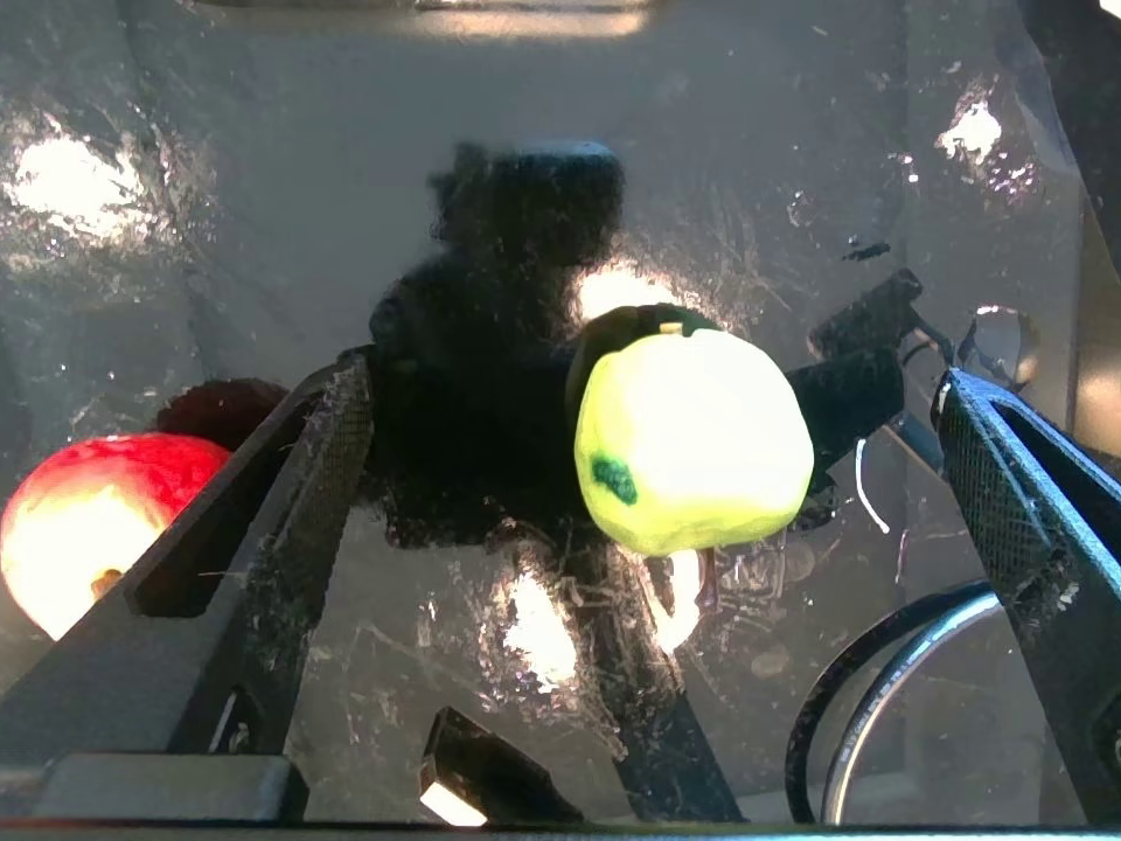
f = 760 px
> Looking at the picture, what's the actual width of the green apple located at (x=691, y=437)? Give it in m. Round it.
roughly 0.03 m
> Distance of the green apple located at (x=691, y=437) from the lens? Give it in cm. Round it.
roughly 10 cm
